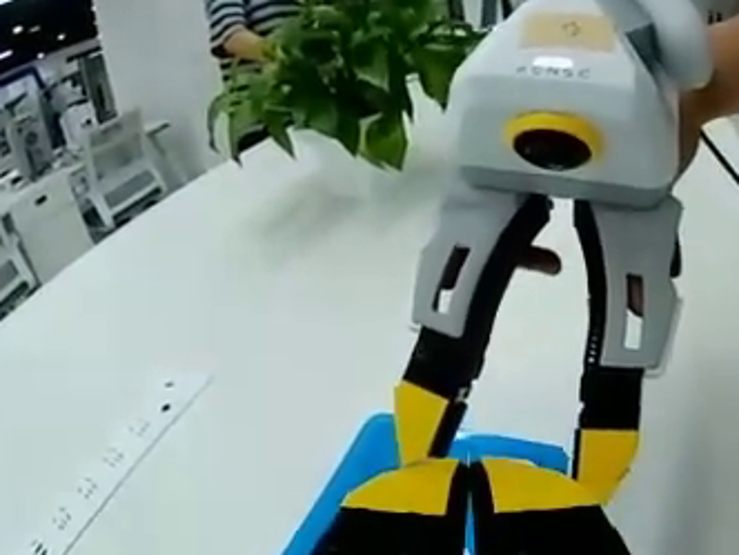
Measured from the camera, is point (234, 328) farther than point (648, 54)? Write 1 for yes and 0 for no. 1
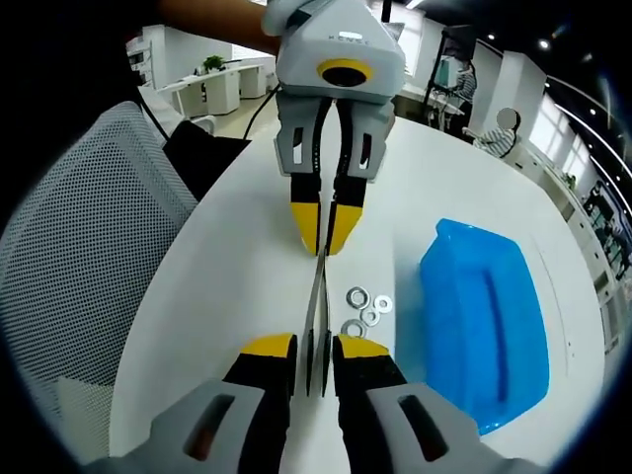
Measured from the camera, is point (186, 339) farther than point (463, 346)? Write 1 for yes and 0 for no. 1
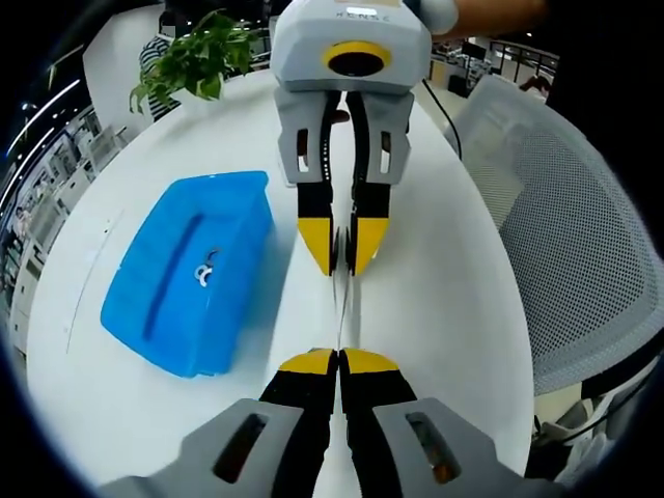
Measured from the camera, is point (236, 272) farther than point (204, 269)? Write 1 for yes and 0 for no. 0
